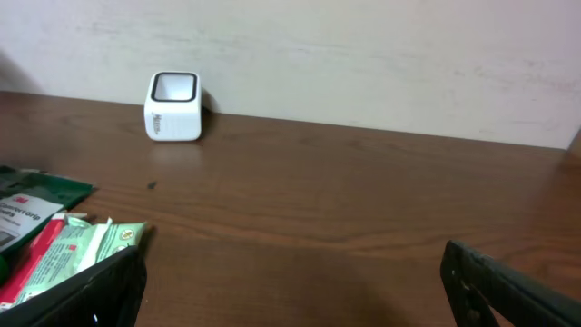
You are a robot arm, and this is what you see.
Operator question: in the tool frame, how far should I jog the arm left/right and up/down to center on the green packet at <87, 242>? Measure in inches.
7.3 inches to the left, 4.2 inches down.
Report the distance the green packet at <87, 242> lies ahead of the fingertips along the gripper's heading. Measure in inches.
Approximately 5.5 inches.
